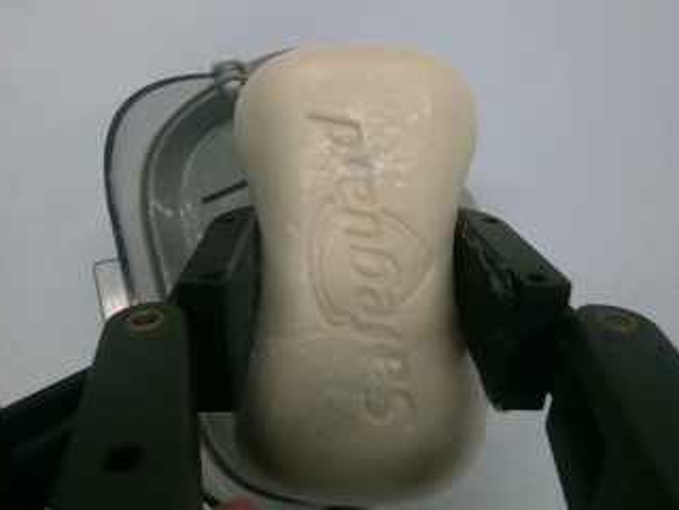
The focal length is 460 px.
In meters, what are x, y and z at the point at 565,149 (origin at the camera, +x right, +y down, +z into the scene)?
(0.089, -0.041, 0.183)

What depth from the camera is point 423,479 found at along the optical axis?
91 millimetres

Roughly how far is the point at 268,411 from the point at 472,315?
0.148ft

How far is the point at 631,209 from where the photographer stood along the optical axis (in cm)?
17.9

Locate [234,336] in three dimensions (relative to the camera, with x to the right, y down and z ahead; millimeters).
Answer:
(-18, 14, 80)

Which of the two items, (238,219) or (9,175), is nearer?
(238,219)

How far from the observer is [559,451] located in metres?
0.076

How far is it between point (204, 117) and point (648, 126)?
171mm

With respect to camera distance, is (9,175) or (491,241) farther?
(9,175)

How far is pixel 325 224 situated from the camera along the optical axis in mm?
94

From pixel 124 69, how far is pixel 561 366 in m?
0.185

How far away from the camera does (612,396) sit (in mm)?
61

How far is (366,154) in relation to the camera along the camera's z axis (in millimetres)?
94

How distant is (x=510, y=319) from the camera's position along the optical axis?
79mm

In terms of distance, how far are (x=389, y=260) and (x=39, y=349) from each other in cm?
13.5

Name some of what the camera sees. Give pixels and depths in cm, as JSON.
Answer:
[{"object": "soap dish", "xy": [153, 200], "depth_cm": 13.8}, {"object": "soap bar", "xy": [357, 287], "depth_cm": 9.3}]

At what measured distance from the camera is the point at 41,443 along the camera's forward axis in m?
0.063
